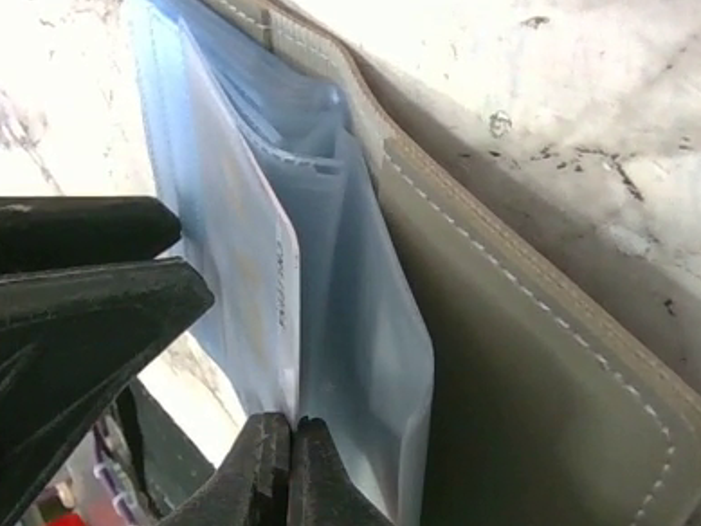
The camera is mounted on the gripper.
- How far is the spot at [256, 184] away from the spot at [415, 480]?
[A] 5cm
[B] 12cm
[C] 3cm
- A
- From this vantage point, how far off is the spot at [197, 310]?
[A] 17cm
[B] 35cm
[C] 8cm
- A
- What is the distance between the camera and the spot at [145, 13]?
[A] 16cm
[B] 24cm
- A
- The spot at [631, 269] and the spot at [45, 440]: how much farther off is the second one?
[A] 13cm
[B] 8cm
- B
- For this photo, is the spot at [609, 182] or the spot at [256, 184] closer to the camera?
[A] the spot at [256, 184]
[B] the spot at [609, 182]
- B
- the depth at the spot at [415, 480]?
[A] 13cm
[B] 97cm
[C] 49cm
[D] 25cm
- A
